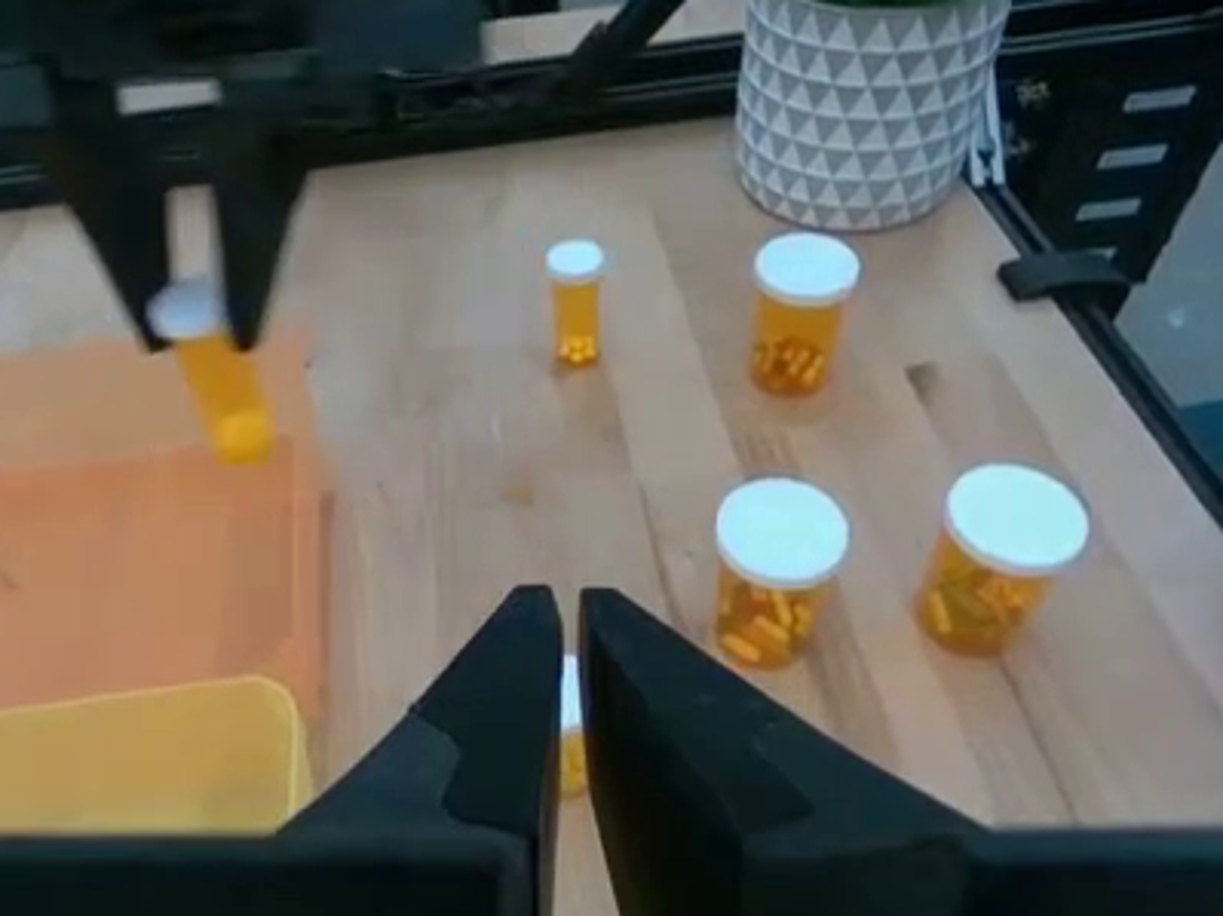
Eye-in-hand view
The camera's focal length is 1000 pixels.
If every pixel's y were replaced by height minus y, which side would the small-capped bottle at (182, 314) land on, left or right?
left
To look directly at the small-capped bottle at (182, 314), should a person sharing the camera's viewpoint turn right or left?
left
